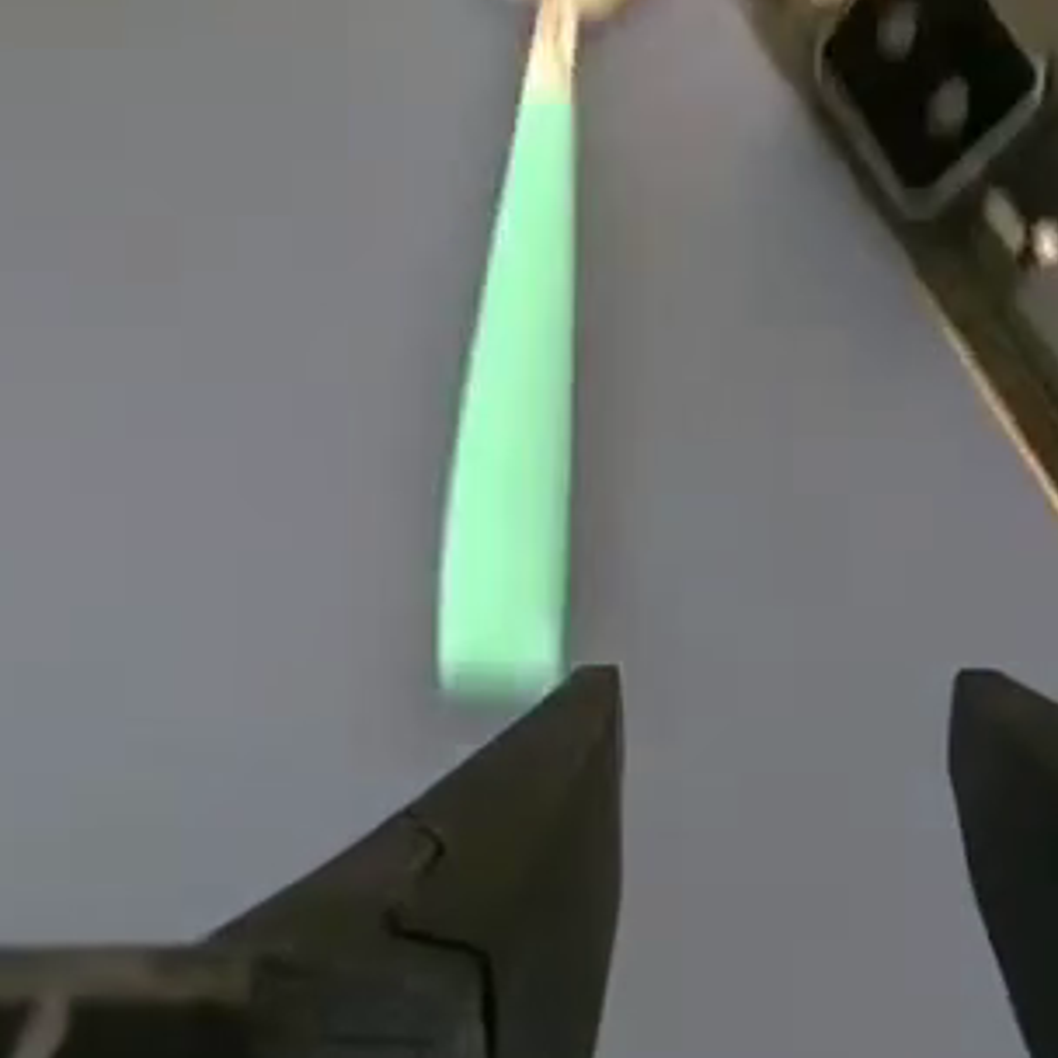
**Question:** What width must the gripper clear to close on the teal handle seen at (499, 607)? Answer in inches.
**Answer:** 0.7 inches.

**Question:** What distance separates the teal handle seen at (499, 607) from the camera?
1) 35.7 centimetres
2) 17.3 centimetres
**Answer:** 2) 17.3 centimetres

